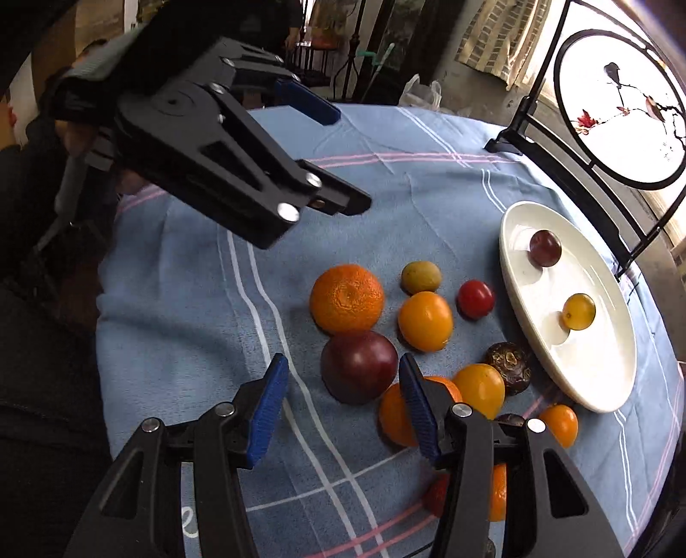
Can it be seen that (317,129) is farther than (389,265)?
Yes

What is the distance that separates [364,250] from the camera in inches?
8.08

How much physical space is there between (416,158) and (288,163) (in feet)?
0.877

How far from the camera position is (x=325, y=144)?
285 millimetres

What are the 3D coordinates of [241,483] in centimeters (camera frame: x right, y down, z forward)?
(-5.4, 10.0, 10.4)

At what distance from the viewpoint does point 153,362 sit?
124 mm

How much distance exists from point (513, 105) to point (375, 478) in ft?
4.812

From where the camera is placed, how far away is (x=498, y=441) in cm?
6.5

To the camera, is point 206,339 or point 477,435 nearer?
point 477,435

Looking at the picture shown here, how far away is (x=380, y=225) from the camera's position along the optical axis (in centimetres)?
22.3

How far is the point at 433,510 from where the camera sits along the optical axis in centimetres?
10.5

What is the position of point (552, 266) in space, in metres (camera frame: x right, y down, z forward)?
(0.242, -0.030, 0.237)

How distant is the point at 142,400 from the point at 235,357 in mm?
68

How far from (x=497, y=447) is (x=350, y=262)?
158 millimetres

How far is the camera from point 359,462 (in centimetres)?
12.4

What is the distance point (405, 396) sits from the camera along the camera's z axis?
11.2 cm

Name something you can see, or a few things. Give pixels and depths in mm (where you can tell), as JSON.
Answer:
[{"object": "small yellow fruit", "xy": [579, 311]}, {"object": "white oval plate", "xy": [600, 365]}, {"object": "big dark red plum", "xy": [358, 365], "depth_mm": 123}, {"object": "black stand", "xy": [618, 107]}, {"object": "mandarin", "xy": [346, 298], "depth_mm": 147}]

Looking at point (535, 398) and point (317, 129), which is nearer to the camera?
point (535, 398)
